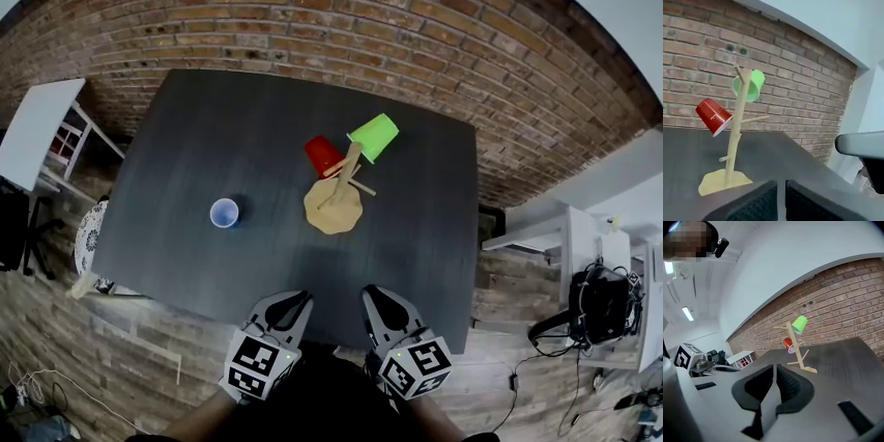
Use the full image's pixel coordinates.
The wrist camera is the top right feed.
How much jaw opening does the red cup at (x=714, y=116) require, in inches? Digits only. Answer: 2
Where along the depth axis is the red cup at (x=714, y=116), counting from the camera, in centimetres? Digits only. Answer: 30
